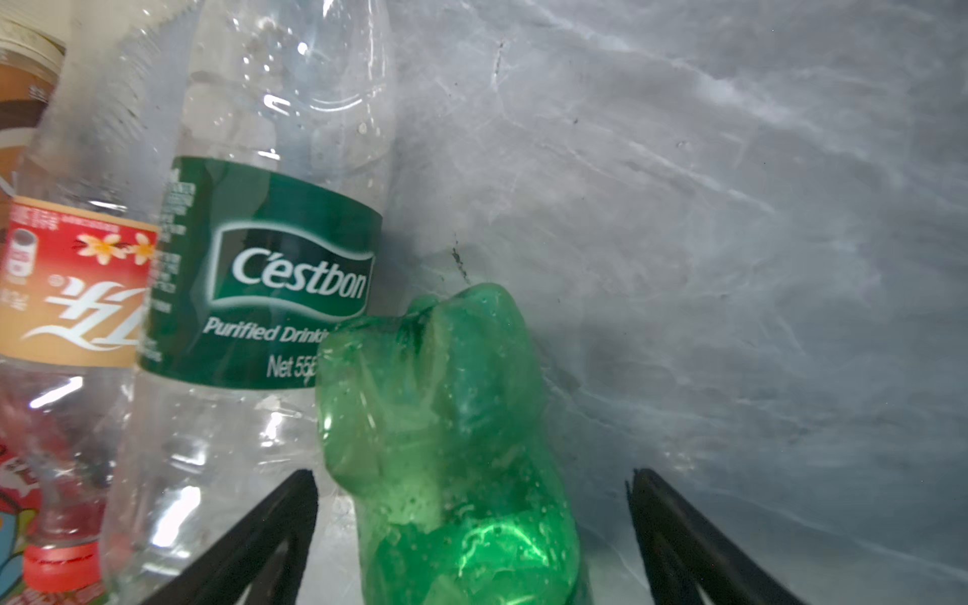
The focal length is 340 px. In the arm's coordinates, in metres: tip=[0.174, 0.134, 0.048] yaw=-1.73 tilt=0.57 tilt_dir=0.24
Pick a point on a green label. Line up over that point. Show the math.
Green label: at (263, 257)
Going straight down, the gripper lands at: (492, 437)
Error right in the picture ≈ -0.051 m
Error up in the picture ≈ 0.060 m
Picture right, in the arm's axes = (cos(yaw), sin(yaw)) = (cos(-1.73), sin(-1.73)) = (-0.159, -0.987)
Picture up, in the arm's axes = (-sin(yaw), cos(yaw)) = (0.987, -0.159)
Move = error right × picture right + error up × picture up = -0.051 × (-0.159, -0.987) + 0.060 × (0.987, -0.159) = (0.067, 0.041) m
New position = tip + move = (0.174, 0.134) + (0.067, 0.041) = (0.241, 0.175) m
Distance to move = √(0.067² + 0.041²) = 0.079 m
Lined up already (within 0.02 m)? 0.079 ≥ 0.02, so no
